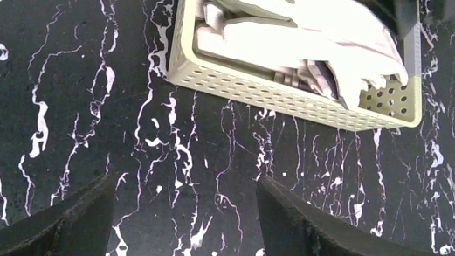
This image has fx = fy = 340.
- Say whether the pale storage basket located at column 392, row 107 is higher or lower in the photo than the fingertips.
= higher
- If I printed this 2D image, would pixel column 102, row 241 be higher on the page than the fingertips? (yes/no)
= no
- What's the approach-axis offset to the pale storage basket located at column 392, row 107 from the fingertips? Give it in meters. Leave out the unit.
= 0.215
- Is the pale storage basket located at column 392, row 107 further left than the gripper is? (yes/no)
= no
